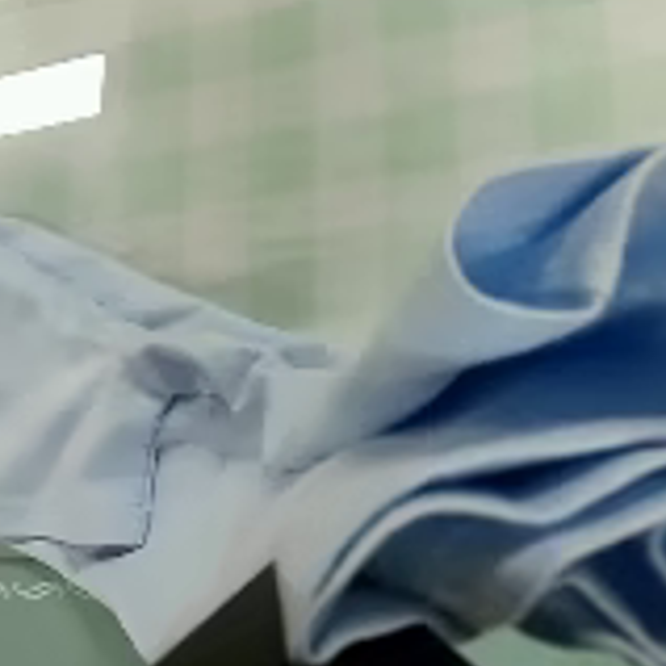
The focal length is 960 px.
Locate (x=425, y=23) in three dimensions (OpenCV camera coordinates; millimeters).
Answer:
(51, -172, 548)

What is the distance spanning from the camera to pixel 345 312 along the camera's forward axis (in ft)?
1.67

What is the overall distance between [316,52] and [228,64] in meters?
0.06

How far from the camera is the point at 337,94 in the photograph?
55.2 cm

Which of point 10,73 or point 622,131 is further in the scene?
point 10,73

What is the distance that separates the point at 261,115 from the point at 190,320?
0.13 metres

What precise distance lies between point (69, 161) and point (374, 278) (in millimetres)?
220

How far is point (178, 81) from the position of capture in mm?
590

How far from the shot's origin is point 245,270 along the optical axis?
21.14 inches

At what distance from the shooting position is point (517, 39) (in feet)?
1.73

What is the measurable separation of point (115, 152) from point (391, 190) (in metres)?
0.18

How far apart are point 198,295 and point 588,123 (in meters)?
0.23

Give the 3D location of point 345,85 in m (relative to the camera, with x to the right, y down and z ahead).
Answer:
(0.007, -0.139, 0.552)

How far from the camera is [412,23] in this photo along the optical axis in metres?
0.55

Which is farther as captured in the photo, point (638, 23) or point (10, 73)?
point (10, 73)

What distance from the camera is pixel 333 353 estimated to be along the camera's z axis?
19.84 inches

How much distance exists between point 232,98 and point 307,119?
5.2 cm

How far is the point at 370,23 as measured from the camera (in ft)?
1.83

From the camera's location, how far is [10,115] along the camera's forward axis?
625 mm

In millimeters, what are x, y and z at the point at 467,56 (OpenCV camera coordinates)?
(72, -149, 534)
